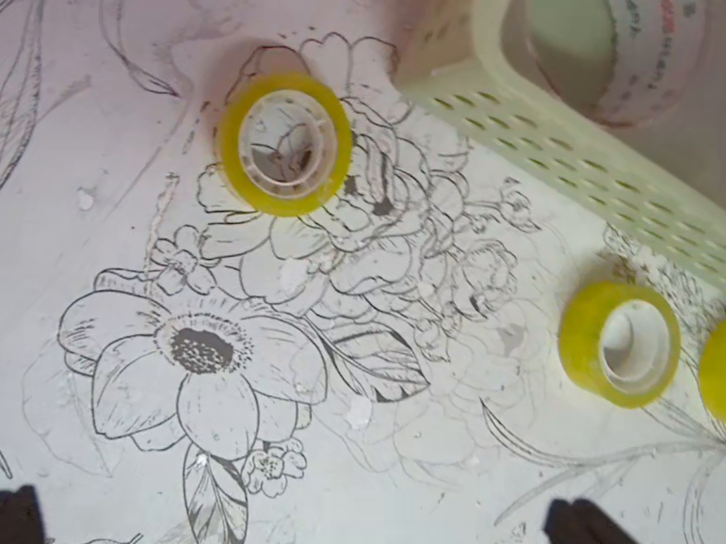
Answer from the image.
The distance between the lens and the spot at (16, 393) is 21.1 centimeters.
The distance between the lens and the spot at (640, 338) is 29.3 centimeters.
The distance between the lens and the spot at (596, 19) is 27.2 centimeters.
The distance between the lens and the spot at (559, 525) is 10.8 centimeters.
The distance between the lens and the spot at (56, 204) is 20.7 centimeters.
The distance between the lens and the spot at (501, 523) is 28.6 centimeters.
